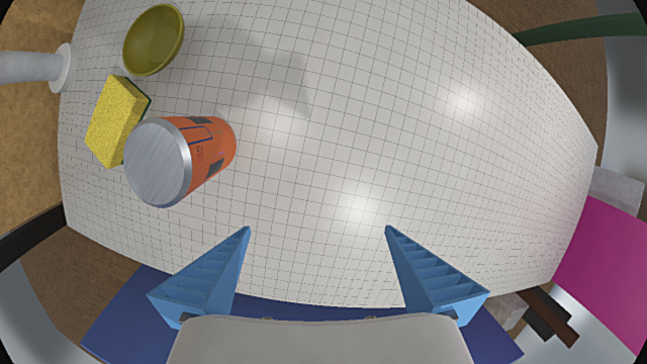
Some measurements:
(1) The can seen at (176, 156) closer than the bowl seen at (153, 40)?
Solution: yes
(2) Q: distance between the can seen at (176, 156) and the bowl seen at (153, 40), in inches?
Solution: 8.4 in
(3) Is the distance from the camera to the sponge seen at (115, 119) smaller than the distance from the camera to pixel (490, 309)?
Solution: yes
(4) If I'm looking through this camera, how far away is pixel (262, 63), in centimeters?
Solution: 22.0 cm
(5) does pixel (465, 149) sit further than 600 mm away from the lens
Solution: no
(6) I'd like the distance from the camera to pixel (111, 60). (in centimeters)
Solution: 18.2 cm
